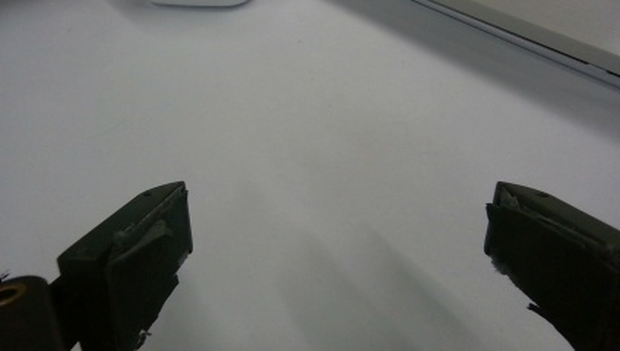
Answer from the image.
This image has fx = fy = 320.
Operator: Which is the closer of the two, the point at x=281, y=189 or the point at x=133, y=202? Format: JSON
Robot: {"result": "point at x=133, y=202"}
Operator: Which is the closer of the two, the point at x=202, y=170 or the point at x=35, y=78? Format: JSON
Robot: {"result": "point at x=202, y=170"}
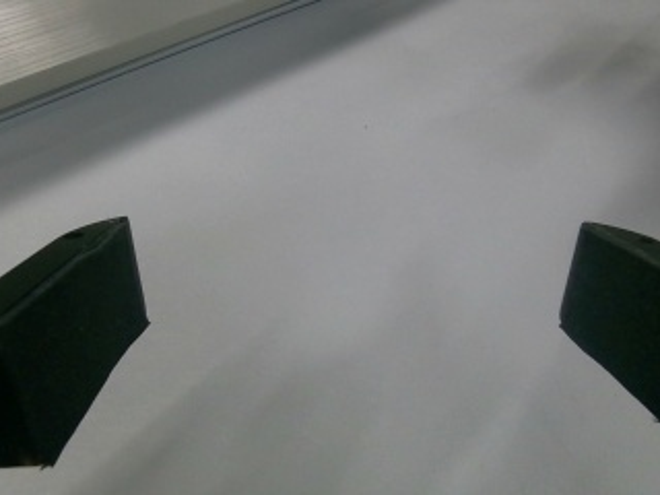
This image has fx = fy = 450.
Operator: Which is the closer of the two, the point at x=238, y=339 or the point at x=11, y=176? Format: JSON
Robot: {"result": "point at x=238, y=339"}
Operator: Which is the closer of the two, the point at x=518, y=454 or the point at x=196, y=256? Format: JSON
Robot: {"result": "point at x=518, y=454"}
